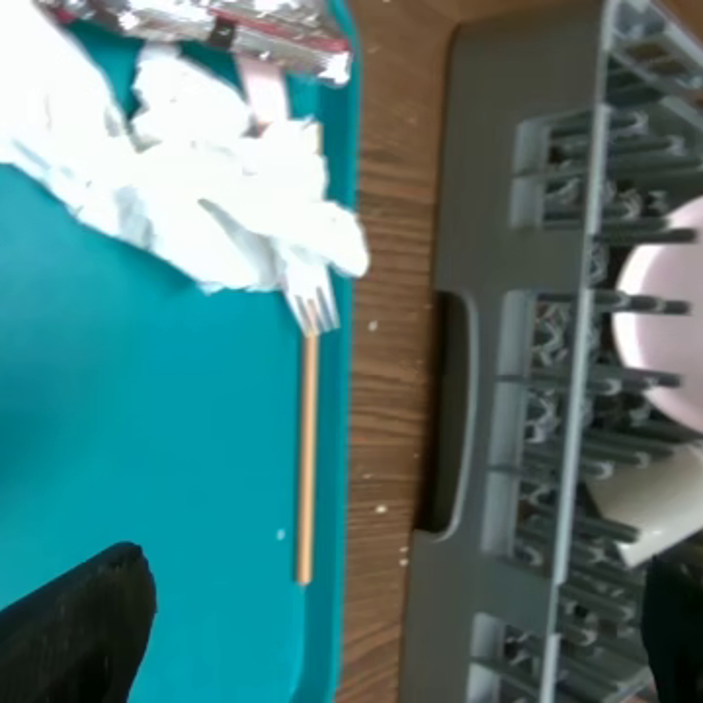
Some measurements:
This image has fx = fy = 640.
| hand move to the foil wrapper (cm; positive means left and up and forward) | 4.8, 7.6, 22.2 |
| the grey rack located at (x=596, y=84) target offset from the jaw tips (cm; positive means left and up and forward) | -10.1, 5.3, 28.2 |
